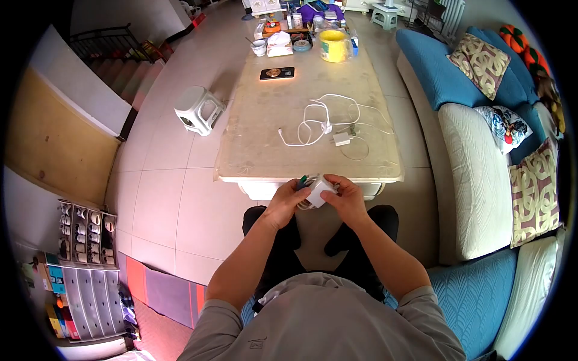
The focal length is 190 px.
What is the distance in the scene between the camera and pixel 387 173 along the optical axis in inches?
22.63

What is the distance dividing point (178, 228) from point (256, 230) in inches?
41.29

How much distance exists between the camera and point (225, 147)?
2.301 feet

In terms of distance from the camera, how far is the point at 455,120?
62.3 centimetres

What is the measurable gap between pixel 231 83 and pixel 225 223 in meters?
1.210

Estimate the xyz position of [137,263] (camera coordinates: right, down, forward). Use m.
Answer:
(-1.241, 0.683, 1.045)

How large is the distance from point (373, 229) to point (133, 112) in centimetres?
249.0

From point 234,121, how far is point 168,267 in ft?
3.662

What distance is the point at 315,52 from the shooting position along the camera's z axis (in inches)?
31.19

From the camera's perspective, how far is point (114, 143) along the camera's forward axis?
139.8 centimetres

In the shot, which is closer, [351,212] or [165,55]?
[351,212]

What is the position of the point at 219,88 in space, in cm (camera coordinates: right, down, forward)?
(-62.6, -84.0, 145.9)

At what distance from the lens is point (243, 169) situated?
65.3cm

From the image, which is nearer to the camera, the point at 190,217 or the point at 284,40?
the point at 284,40

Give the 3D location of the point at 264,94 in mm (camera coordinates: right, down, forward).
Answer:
(-103, -381, 755)

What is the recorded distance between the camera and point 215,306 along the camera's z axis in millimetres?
265

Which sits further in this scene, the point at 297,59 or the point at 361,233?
the point at 297,59

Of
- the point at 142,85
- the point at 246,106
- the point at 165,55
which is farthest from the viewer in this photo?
the point at 165,55

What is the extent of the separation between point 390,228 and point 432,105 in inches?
33.19

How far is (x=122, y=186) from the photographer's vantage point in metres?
1.314

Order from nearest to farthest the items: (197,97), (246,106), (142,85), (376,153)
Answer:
(376,153), (246,106), (197,97), (142,85)

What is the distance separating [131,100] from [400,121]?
2.790 metres

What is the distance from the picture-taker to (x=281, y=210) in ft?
1.214
